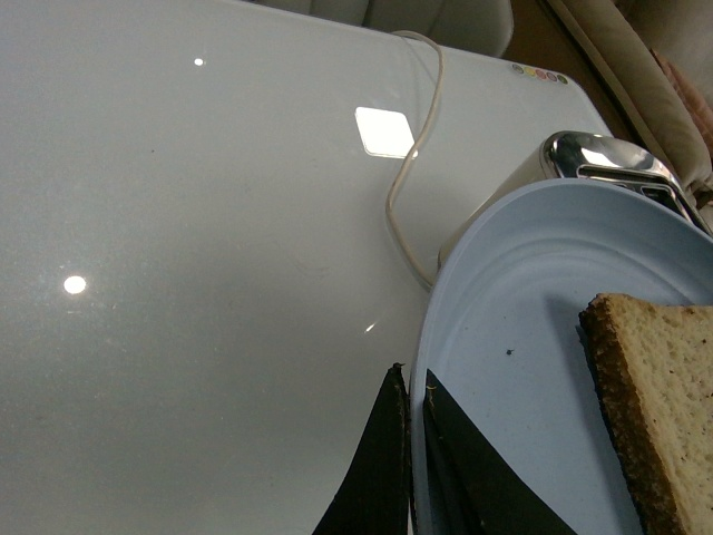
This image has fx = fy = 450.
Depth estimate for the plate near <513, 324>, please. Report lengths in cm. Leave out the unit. 14.2
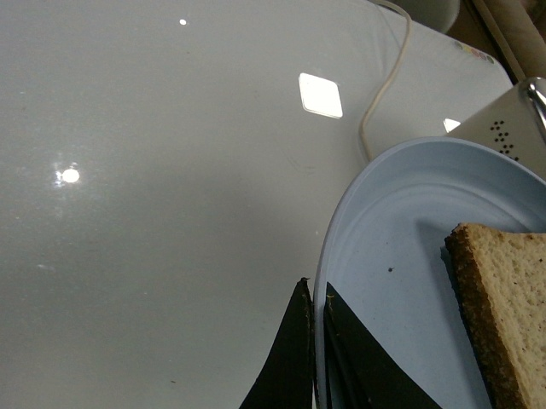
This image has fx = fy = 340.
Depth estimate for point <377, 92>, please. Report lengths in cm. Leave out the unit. 51.7
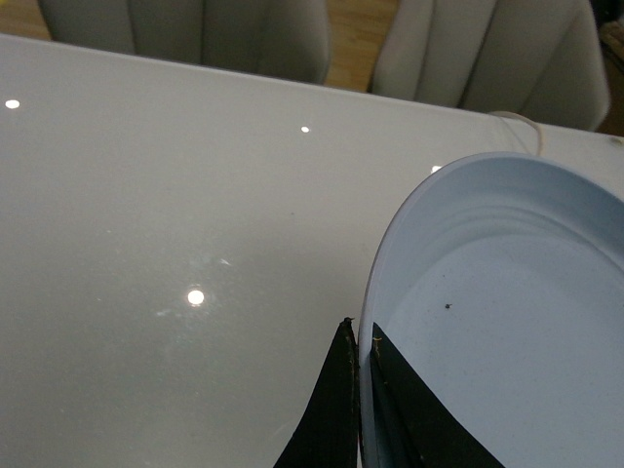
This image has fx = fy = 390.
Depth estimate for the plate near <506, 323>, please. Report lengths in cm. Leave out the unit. 14.1
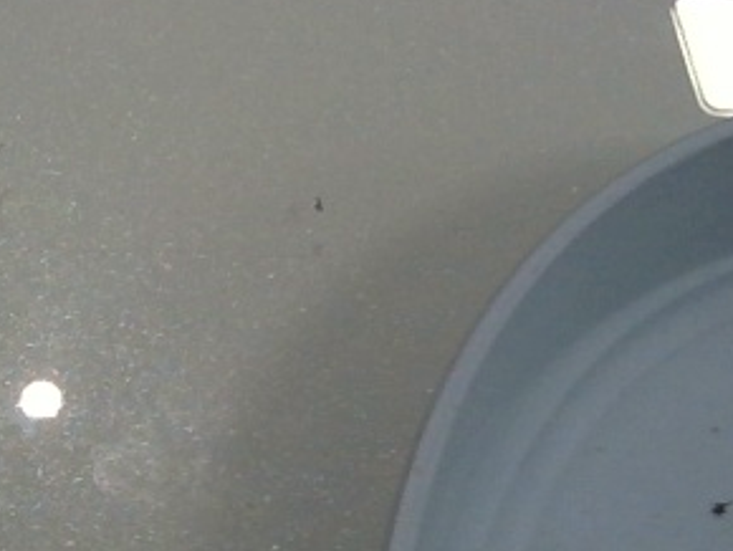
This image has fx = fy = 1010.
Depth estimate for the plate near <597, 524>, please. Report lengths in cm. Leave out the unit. 13.9
